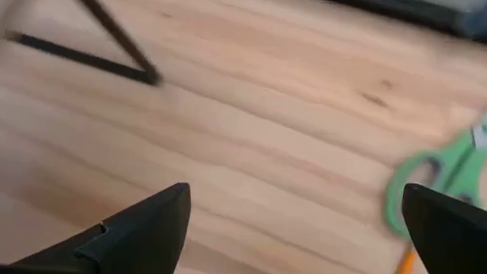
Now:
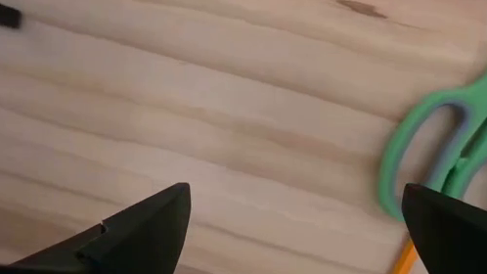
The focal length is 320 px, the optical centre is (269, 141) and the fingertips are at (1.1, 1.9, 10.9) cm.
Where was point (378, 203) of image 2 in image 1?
[385, 223]
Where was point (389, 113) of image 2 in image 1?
[391, 163]
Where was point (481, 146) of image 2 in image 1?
[452, 189]
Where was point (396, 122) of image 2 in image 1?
[395, 170]
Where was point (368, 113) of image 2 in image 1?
[377, 162]
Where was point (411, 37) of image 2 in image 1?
[404, 119]
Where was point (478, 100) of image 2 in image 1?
[447, 159]
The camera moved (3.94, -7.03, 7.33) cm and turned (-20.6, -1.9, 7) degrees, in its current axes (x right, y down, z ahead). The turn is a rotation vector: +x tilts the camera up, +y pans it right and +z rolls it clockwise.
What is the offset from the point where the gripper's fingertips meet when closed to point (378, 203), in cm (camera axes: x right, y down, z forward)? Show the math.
Same point in image 1: (385, 223)
Lens distortion: small
Without the rotation = (385, 223) rotated by (20.6, 1.9, -7) degrees = (397, 91)
Shift in y = 91 - 203 = -112 px
Pixels from centre = 91 - 141 = -50 px
Depth = (focal length * move down - pixels from centre * move ahead) / shift = (320 * (-7.03) - (-50) * 7.33) / (-112) = (-2249.6 - (-366.5)) / (-112) = -1883.1 / (-112) = 16.8 cm
Right of the camera = (x - centre x) * depth / focal length = (378 - 269) * 16.8 / 320 = 5.7 cm
Down from the camera = (y - centre y) * depth / focal length = (203 - 141) * 16.8 / 320 = 3.3 cm
From the fingertips = (right, down, depth) - fingertips = (5.7, 3.3, 16.8) - (1.1, 1.9, 10.9) = (4.6, 1.4, 5.9) cm
Would closing now pinch that exact spot? no
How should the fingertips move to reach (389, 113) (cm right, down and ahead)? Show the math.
Same point in image 1: (391, 163)
Lens distortion: small
Without the rotation = (391, 163) rotated by (20.6, 1.9, -7) degrees = (404, 28)
Shift in y = 28 - 113 = -85 px
Pixels from centre = 28 - 141 = -113 px
Depth = (focal length * move down - pixels from centre * move ahead) / shift = (320 * (-7.03) - (-113) * 7.33) / (-85) = (-2249.6 - (-828.29)) / (-85) = -1421.31 / (-85) = 16.7 cm
Right of the camera = (x - centre x) * depth / focal length = (389 - 269) * 16.7 / 320 = 6.3 cm
Down from the camera = (y - centre y) * depth / focal length = (113 - 141) * 16.7 / 320 = -1.5 cm
From the fingertips = (right, down, depth) - fingertips = (6.3, -1.5, 16.7) - (1.1, 1.9, 10.9) = (5.2, -3.4, 5.8) cm
Would closing now pinch that exact spot? no
